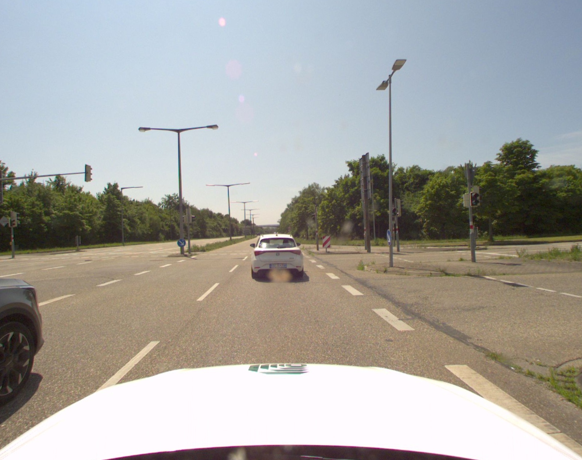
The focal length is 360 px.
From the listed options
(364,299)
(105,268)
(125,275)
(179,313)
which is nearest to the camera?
(179,313)

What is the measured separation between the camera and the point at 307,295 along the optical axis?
8438mm

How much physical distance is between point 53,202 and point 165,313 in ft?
165

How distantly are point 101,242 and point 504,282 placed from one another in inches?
2278

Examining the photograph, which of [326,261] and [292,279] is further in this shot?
[326,261]

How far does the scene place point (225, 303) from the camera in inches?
295

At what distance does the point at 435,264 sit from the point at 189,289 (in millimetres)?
9872

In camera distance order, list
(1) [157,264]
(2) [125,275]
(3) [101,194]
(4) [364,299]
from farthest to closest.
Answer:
(3) [101,194] → (1) [157,264] → (2) [125,275] → (4) [364,299]

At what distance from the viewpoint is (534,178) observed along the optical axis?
3905cm

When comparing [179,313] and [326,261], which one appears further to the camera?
[326,261]

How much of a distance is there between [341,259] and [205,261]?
23.5ft

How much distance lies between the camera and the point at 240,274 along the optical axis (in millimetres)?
12751

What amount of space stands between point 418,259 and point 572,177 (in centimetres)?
3635

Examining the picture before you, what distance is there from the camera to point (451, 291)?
8.61m

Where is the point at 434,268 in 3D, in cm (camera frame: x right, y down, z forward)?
(478, 130, 1230)

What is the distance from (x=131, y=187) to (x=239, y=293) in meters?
51.4

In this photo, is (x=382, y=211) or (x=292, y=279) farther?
(x=382, y=211)

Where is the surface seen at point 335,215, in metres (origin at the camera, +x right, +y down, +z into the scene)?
(5.99, -2.02, 49.60)

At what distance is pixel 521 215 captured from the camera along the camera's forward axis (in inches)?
1586

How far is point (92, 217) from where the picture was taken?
52857mm

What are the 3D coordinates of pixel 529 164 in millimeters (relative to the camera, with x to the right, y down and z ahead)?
(26953, -7390, 42019)

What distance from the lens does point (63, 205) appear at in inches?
1814

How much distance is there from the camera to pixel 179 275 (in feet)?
41.3
